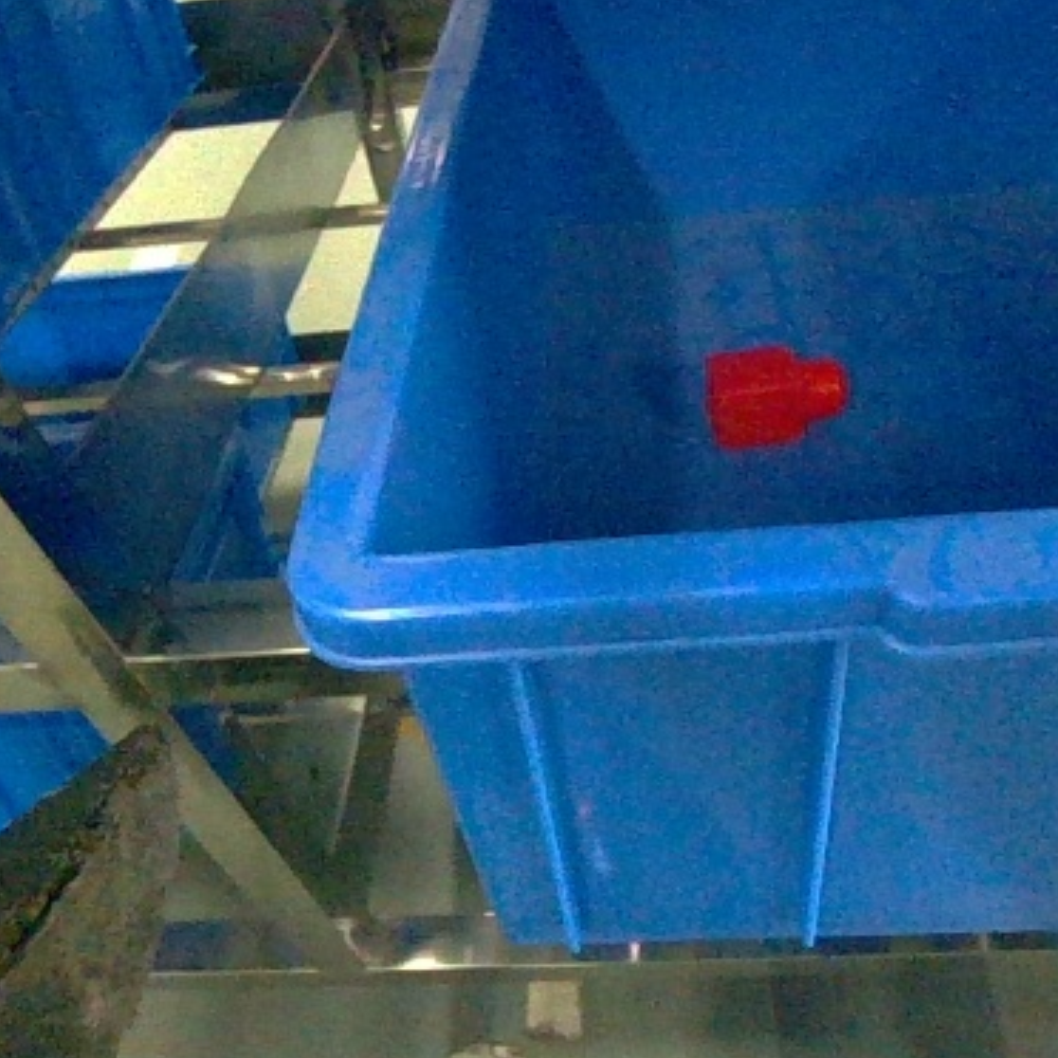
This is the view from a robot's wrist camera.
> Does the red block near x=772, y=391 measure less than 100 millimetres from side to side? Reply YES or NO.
YES
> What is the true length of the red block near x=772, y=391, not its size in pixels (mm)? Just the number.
63
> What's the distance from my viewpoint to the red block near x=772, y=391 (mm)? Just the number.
503
